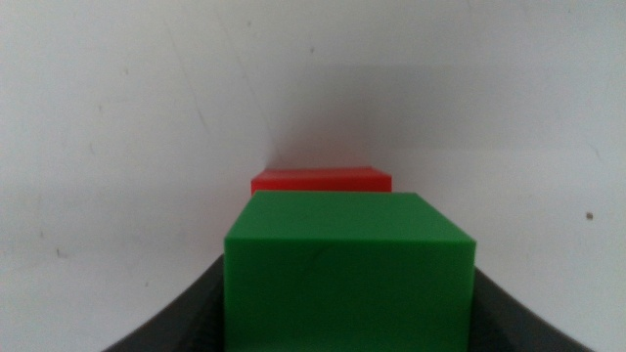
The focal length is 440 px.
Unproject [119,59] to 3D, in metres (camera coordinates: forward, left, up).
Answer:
(0.192, 0.083, 0.050)

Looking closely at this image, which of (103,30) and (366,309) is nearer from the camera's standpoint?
(366,309)

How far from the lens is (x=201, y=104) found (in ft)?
0.641

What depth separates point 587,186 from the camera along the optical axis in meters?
0.208

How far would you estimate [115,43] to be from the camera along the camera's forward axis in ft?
0.626

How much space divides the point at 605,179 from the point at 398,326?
16.5cm

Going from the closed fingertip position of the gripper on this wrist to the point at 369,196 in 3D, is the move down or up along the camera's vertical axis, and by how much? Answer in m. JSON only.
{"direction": "up", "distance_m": 0.024}

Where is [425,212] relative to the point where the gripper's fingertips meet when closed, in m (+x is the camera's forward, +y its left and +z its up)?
(0.008, -0.026, 0.021)

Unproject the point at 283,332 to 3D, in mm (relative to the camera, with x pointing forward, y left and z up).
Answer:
(97, 7, -34)

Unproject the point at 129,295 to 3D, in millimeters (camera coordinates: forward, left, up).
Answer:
(205, 85, -56)

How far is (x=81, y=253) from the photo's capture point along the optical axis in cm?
20.2

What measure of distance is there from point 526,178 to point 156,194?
17.0 cm

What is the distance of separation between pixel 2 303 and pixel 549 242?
256 mm

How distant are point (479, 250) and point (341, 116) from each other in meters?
0.091

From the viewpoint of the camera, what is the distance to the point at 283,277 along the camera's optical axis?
0.095 m

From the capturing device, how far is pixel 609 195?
209 millimetres

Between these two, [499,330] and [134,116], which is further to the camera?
[134,116]

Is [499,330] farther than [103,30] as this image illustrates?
No

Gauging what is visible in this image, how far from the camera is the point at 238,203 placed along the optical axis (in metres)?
0.202

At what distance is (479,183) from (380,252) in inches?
5.01

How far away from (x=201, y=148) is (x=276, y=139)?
0.033m

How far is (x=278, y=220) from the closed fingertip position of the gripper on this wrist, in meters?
0.026

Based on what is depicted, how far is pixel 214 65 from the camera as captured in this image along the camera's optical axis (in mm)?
193

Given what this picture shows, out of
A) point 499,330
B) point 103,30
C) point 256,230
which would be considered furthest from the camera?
point 103,30

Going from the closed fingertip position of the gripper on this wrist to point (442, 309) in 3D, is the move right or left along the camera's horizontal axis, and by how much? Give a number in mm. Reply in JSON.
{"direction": "right", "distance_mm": 22}

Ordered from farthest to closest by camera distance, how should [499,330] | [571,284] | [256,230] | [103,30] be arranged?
[571,284] > [103,30] > [256,230] > [499,330]

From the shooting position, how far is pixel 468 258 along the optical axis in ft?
0.321
